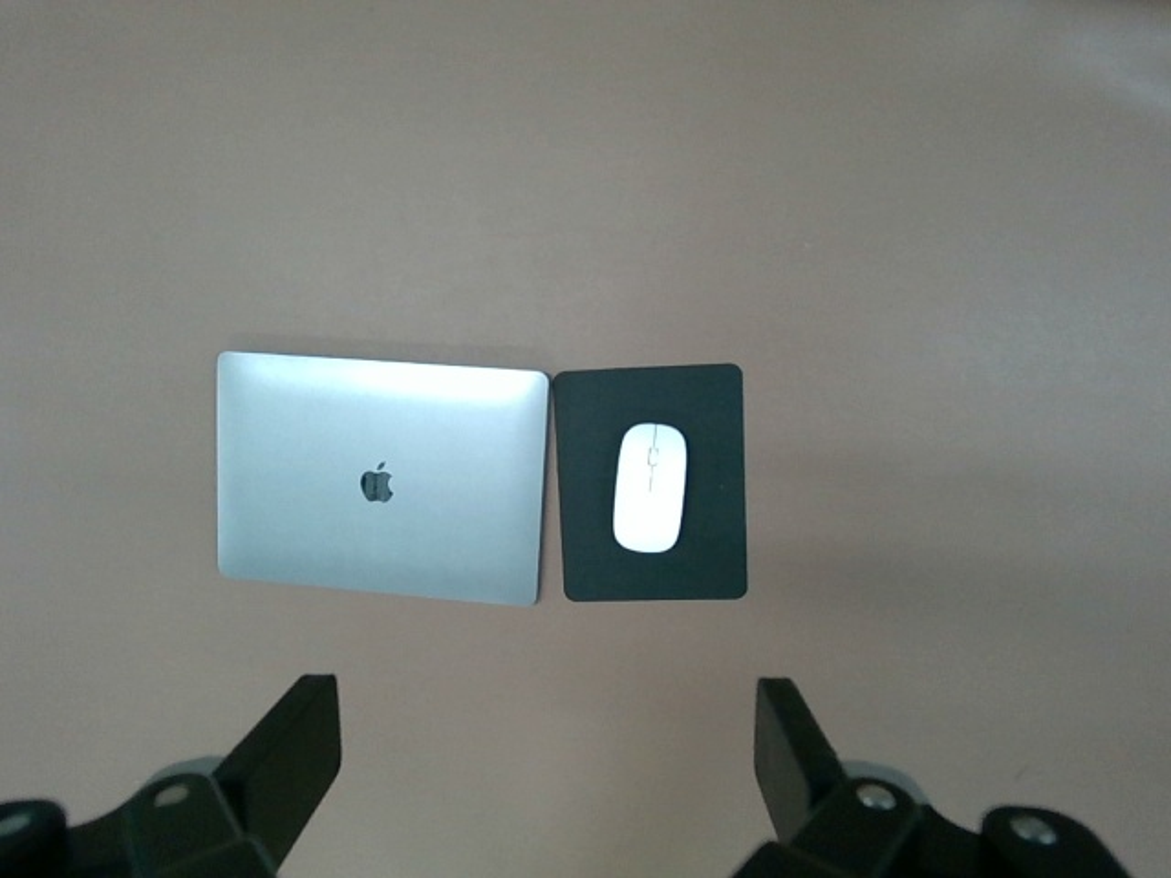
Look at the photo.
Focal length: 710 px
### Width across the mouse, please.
around 5.9 centimetres

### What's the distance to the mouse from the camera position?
around 61.7 centimetres

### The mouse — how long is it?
around 11.3 centimetres

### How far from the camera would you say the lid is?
around 64.2 centimetres

